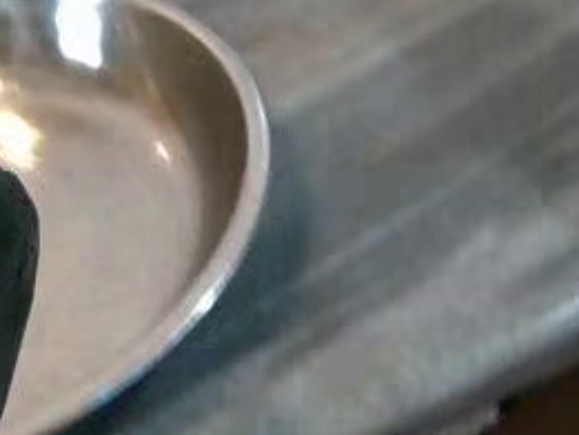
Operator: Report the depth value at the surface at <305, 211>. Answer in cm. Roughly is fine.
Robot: 21 cm.
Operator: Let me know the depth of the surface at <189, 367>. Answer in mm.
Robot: 186 mm.
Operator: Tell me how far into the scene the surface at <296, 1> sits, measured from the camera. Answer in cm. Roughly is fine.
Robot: 27 cm.
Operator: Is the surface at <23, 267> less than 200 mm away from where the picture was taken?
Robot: Yes.
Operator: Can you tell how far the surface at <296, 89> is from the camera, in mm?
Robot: 244 mm.
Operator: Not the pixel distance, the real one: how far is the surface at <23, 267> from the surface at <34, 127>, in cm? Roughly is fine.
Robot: 14 cm.
